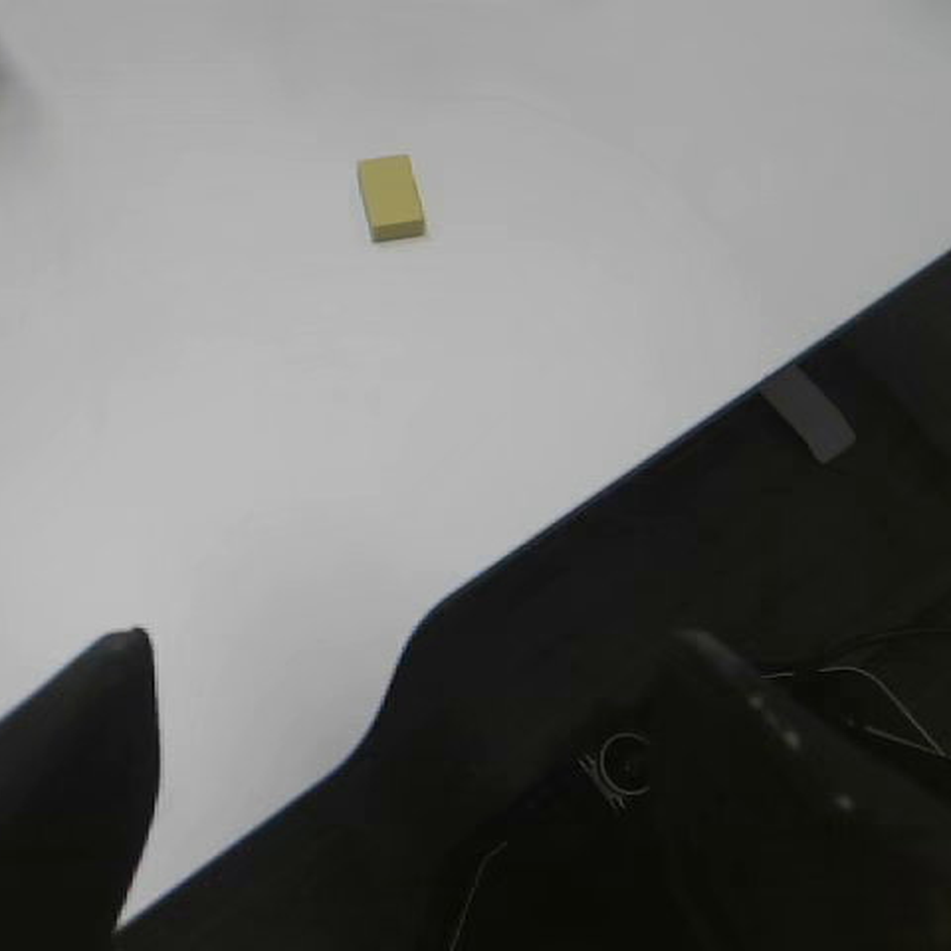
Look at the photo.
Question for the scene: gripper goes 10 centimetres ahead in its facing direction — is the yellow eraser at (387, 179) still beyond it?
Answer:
Yes.
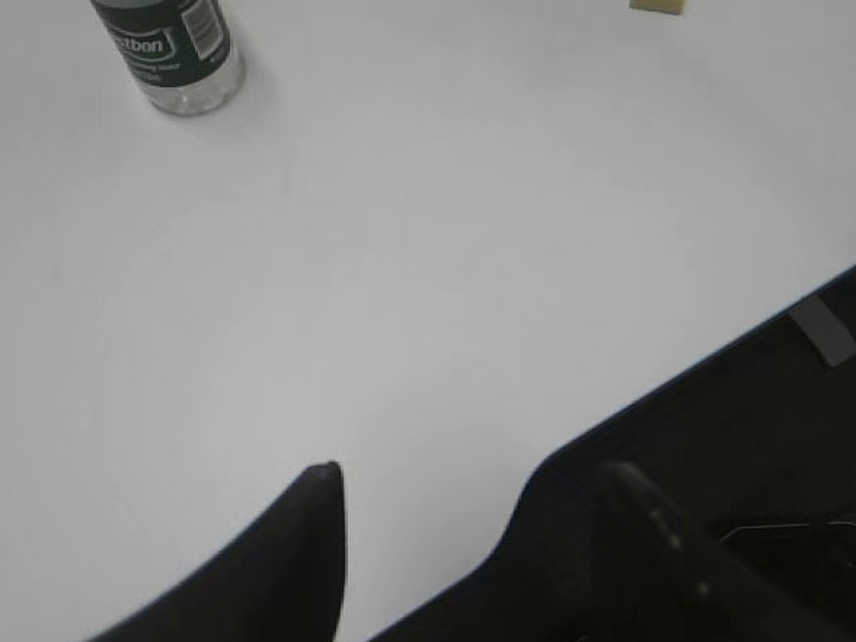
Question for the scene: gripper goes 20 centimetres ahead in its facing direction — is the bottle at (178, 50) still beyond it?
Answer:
Yes.
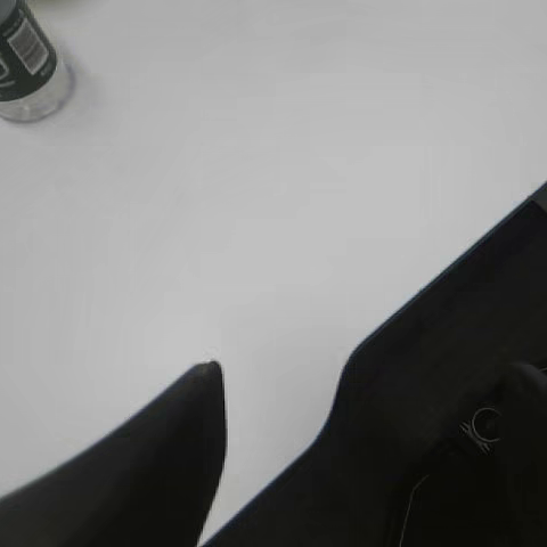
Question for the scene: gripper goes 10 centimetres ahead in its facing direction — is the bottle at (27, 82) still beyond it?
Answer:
Yes.
